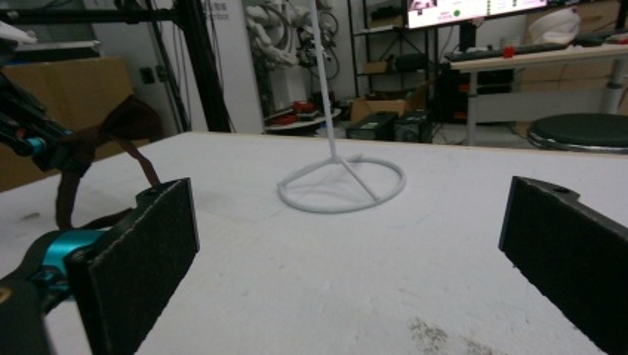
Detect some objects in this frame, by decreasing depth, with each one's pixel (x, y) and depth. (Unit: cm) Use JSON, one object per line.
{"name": "black metal shelf", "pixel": [400, 45], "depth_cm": 330.9}
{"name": "cardboard box", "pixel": [371, 67], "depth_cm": 327.6}
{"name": "cardboard box", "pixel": [397, 21], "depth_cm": 305.5}
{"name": "cardboard box", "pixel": [403, 101], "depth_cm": 254.4}
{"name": "white desk", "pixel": [519, 107], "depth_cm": 166.3}
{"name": "black round stool", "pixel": [563, 132], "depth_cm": 93.6}
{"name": "white desk", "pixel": [424, 269], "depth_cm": 21.0}

